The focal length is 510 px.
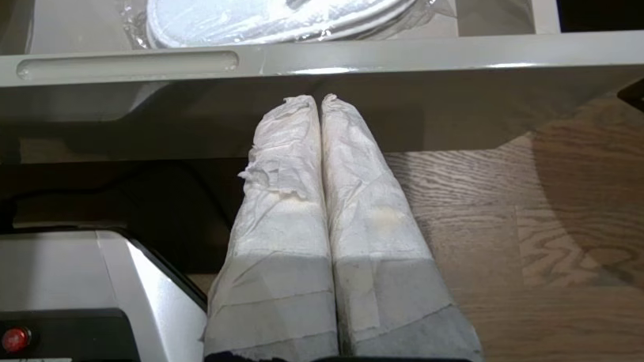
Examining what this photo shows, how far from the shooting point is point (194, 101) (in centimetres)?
28.8

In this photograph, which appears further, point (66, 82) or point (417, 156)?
point (417, 156)

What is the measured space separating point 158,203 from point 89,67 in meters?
0.602

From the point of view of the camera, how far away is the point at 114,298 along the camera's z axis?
56.9 cm

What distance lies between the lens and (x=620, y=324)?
32.60 inches

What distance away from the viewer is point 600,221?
840 millimetres

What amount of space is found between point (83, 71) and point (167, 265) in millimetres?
374

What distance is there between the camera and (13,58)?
0.257m

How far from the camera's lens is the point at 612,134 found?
86.0cm

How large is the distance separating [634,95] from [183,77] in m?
0.851

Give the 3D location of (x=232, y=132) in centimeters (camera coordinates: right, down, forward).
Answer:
(-6.3, -3.4, 35.2)

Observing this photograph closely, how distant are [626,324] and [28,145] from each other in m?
0.858

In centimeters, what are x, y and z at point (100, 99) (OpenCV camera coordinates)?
(-12.7, -4.7, 27.8)

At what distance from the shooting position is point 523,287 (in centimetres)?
82.0

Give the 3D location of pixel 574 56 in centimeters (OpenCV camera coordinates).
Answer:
(12.7, -6.3, 26.6)

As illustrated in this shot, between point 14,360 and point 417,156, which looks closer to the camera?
point 14,360

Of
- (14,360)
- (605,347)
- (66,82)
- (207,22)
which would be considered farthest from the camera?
(605,347)

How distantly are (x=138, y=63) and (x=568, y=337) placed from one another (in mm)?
785

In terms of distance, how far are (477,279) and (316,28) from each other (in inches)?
20.86

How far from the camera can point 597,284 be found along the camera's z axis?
0.829m

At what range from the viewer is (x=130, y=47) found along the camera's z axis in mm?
469

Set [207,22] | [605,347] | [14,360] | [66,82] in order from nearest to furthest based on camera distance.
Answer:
[66,82]
[207,22]
[14,360]
[605,347]

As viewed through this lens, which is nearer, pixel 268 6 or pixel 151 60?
pixel 151 60
